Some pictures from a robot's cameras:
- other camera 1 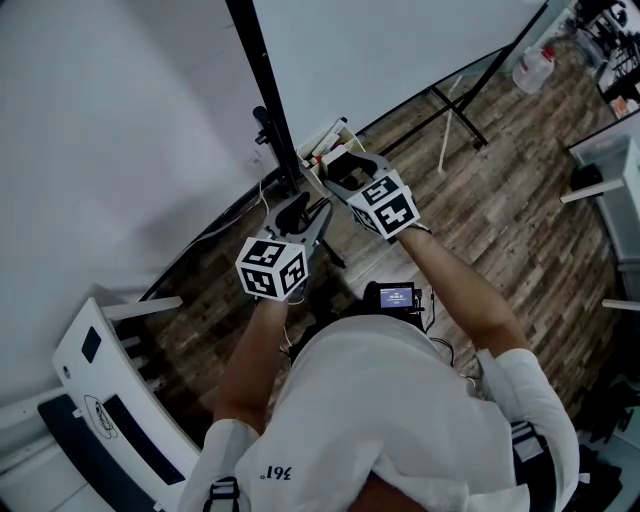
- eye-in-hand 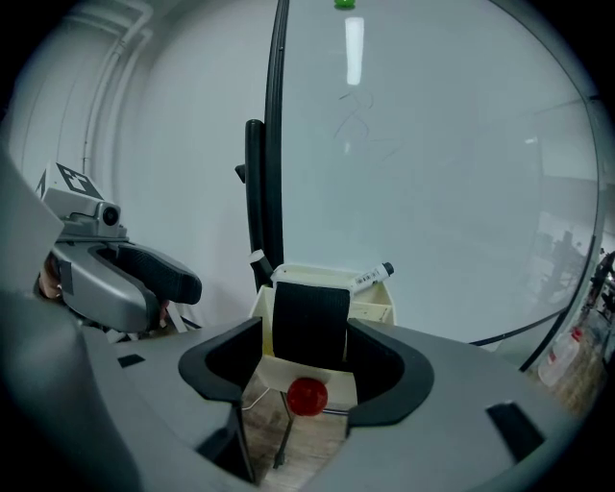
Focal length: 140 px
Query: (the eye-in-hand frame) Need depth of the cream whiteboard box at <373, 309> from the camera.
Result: 111 mm
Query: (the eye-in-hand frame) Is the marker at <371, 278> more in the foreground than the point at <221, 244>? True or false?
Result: true
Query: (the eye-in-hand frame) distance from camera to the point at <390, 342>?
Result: 51 mm
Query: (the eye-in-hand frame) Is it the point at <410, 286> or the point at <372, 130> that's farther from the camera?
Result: the point at <410, 286>
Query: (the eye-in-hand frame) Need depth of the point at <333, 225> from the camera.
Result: 150 mm
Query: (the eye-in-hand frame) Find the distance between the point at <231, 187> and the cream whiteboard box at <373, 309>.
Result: 215 mm
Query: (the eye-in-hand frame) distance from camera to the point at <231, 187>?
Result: 174 mm
